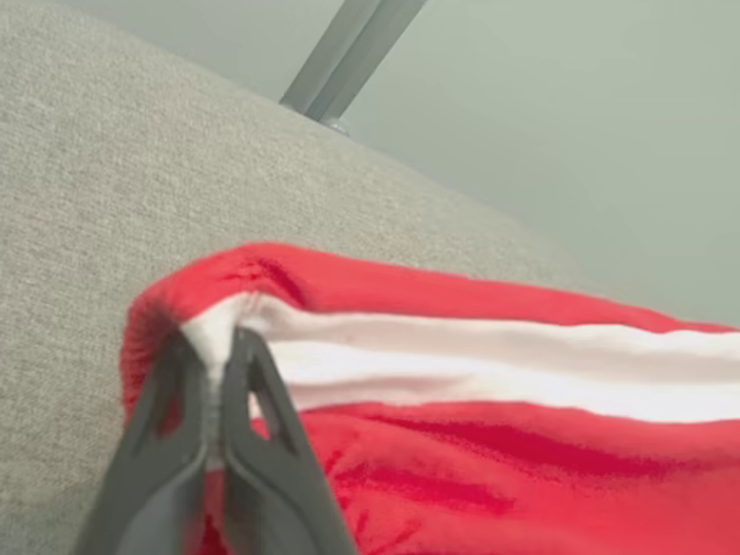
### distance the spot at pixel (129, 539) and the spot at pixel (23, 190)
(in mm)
162

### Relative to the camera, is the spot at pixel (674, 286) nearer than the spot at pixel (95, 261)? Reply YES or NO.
NO

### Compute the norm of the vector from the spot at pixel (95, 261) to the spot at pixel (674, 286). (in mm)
938

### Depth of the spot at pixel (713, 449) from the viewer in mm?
223

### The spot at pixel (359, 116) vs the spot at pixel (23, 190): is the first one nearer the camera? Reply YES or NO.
NO

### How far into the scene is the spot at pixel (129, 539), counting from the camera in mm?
64

